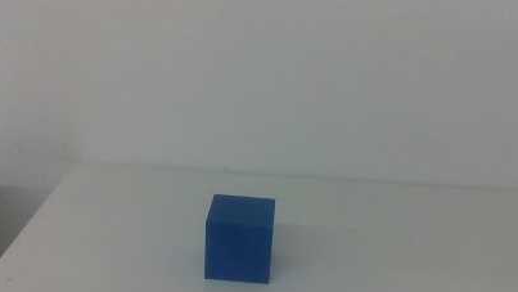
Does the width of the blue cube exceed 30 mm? Yes
